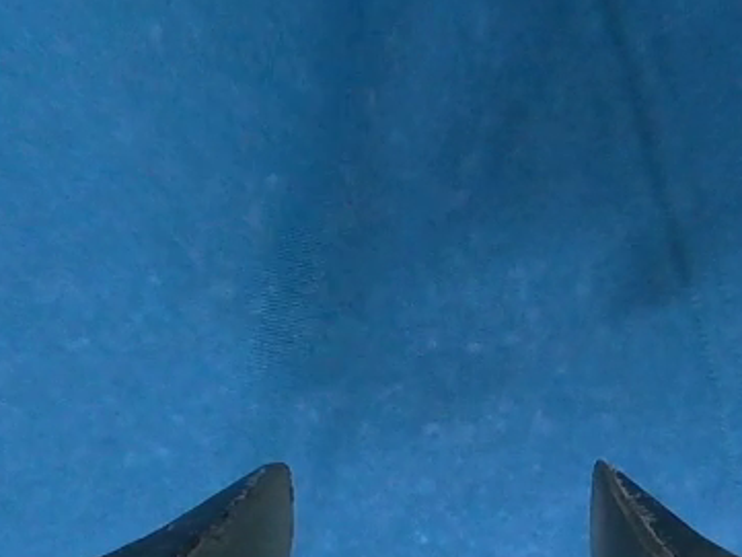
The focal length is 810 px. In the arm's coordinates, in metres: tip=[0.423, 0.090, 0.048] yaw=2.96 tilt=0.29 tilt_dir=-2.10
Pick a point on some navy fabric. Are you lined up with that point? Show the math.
Navy fabric: at (393, 196)
Going straight down, the gripper lands at: (428, 384)
Offset right in the picture: about -0.005 m
Offset up in the picture: about 0.044 m
Picture right, in the arm's axes = (cos(yaw), sin(yaw)) = (cos(2.96), sin(2.96)) = (-0.984, 0.181)
Picture up, in the arm's axes = (-sin(yaw), cos(yaw)) = (-0.181, -0.984)
Move = offset right * picture right + offset up * picture up = -0.005 * (-0.984, 0.181) + 0.044 * (-0.181, -0.984) = (-0.003, -0.044) m
New position = tip + move = (0.423, 0.090) + (-0.003, -0.044) = (0.420, 0.046) m
Length of the move = sqrt((-0.003)^2 + (-0.044)^2) = 0.044 m
Lined up (within 0.02 m)? 0.044 >= 0.02, so no
